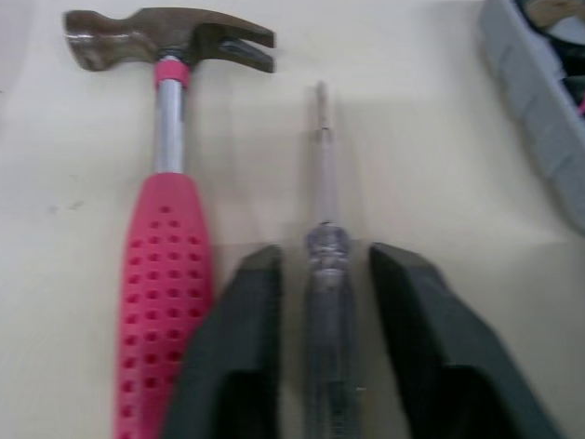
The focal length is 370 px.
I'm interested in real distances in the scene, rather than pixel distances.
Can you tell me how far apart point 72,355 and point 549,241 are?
0.438 ft

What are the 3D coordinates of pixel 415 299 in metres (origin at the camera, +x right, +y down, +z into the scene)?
(0.024, 0.015, 0.070)

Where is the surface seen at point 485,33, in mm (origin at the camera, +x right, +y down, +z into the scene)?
(72, -70, 134)

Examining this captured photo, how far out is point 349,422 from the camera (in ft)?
0.251

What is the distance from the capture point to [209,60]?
0.437 ft

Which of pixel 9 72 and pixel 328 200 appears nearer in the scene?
pixel 328 200

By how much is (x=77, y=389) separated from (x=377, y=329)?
7.6 cm

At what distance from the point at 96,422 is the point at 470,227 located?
0.110 metres

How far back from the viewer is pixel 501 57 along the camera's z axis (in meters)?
0.126

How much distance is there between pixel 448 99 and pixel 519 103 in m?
0.022

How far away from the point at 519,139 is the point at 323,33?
0.081 metres

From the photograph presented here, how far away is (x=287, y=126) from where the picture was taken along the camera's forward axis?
12.2cm

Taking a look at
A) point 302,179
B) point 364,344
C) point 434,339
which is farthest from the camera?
point 302,179

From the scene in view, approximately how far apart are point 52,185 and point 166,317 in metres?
0.062

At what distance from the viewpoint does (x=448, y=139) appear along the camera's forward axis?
4.68 inches

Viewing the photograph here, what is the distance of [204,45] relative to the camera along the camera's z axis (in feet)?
0.423

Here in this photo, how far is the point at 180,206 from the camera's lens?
3.84 inches

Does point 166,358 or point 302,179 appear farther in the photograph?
point 302,179

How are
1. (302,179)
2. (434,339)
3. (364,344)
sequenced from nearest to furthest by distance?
(434,339) → (364,344) → (302,179)

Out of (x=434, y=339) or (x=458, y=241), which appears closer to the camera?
(x=434, y=339)

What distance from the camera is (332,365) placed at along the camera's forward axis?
0.266 feet

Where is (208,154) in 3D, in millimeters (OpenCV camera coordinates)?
(-27, -21, 117)

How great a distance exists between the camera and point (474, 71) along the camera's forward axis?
132 millimetres
